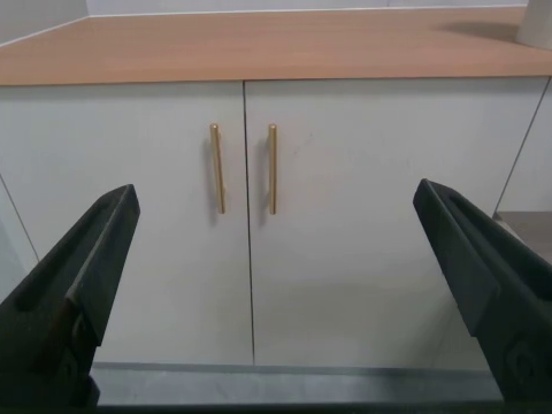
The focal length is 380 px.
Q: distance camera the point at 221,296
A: 0.736m
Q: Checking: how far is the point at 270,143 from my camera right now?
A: 0.516m
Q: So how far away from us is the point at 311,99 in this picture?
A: 0.514m
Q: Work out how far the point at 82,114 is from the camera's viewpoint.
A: 0.517m
